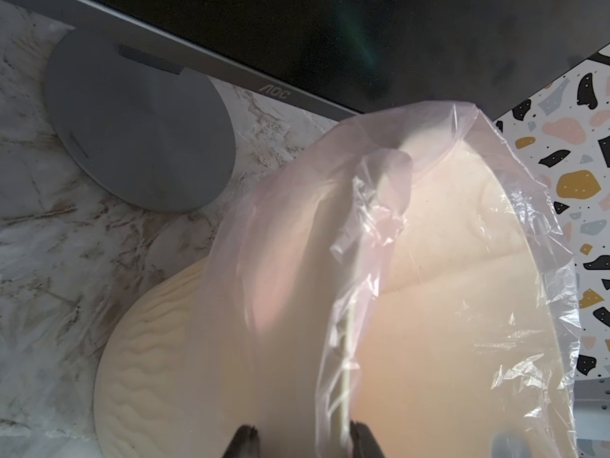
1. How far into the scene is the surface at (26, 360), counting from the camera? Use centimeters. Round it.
26 centimeters, roughly.
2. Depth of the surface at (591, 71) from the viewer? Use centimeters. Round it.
Close to 61 centimeters.
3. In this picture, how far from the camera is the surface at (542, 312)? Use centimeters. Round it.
Looks like 24 centimeters.
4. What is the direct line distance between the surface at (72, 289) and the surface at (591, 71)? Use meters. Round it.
Approximately 0.84 meters.
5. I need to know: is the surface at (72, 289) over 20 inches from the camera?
No.
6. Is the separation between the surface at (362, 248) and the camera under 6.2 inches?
Yes.
